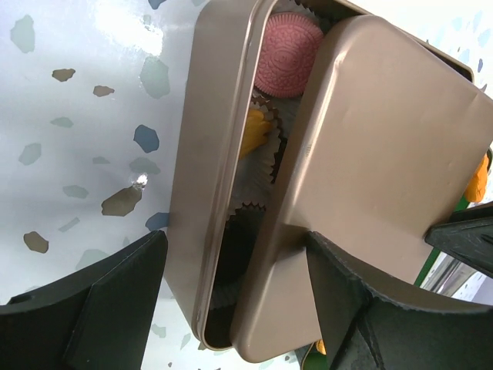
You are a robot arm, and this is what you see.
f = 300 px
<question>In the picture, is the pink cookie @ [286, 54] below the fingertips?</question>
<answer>no</answer>
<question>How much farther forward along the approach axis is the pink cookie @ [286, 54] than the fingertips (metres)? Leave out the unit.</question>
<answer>0.074</answer>
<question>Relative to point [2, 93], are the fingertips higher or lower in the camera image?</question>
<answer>lower</answer>
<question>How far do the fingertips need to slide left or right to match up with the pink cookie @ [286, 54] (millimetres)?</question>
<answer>27 to the right</answer>
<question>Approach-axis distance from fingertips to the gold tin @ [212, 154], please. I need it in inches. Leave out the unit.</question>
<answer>0.7</answer>
